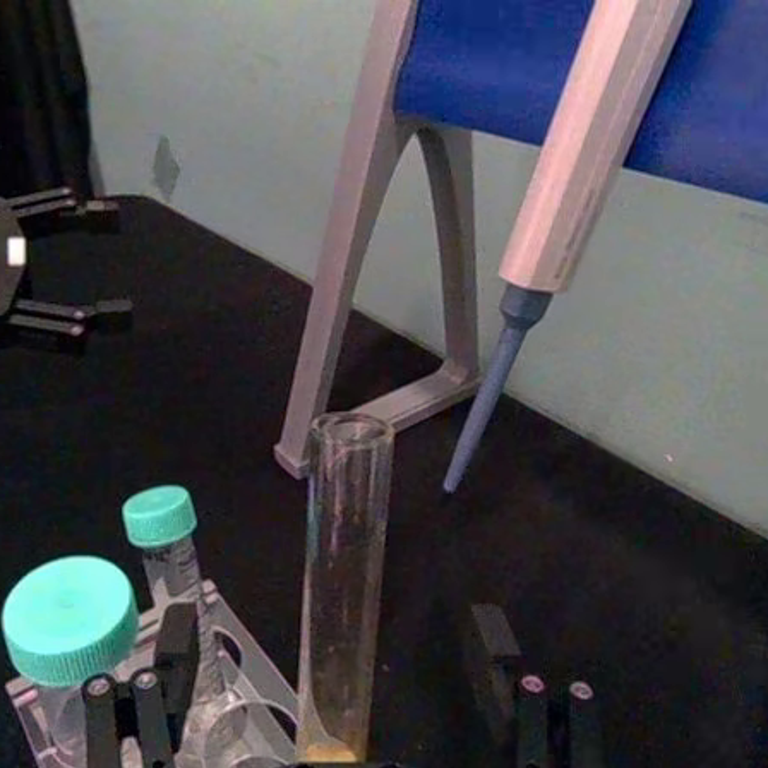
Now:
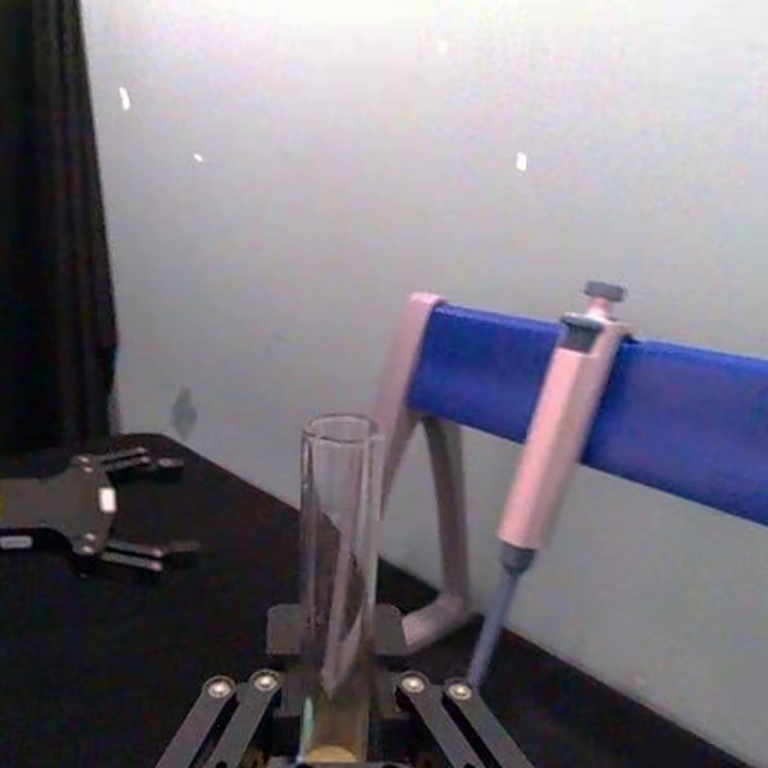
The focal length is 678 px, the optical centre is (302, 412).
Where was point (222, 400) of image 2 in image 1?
[203, 146]
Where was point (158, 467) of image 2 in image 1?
[86, 211]
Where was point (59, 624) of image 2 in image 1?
[10, 399]
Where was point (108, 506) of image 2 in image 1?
[17, 260]
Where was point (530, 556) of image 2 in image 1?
[544, 301]
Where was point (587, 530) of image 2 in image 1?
[623, 282]
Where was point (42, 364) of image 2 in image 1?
[3, 114]
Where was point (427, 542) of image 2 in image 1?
[430, 299]
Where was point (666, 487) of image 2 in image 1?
[747, 195]
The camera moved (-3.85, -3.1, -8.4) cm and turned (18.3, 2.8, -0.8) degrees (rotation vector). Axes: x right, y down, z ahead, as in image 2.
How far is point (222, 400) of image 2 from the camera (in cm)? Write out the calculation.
Match in image 1: (203, 146)
Lens distortion: small
Corrected for the turn = (203, 146) rotated by (-18.3, -2.8, 0.8) degrees = (179, 372)
Disparity in x = 179 − 222 = -43 px
Pixels from centre = 179 − 302 = -123 px
Depth = (focal length × move right − pixels from centre × move ahead) / disparity = (678 × (-3.85) − (-123) × (-8.4)) / (-43) = (-2610.3 − 1033.2) / (-43) = -3643.5 / (-43) = 84.7 cm
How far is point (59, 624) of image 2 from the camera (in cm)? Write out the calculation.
Match in image 1: (10, 399)
Lens distortion: small
Corrected for the turn = (10, 399) rotated by (-18.3, -2.8, 0.8) degrees = (-46, 620)
Disparity in x = -46 − 59 = -105 px
Pixels from centre = -46 − 302 = -348 px
Depth = (focal length × move right − pixels from centre × move ahead) / disparity = (678 × (-3.85) − (-348) × (-8.4)) / (-105) = (-2610.3 − 2923.2) / (-105) = -5533.5 / (-105) = 52.7 cm
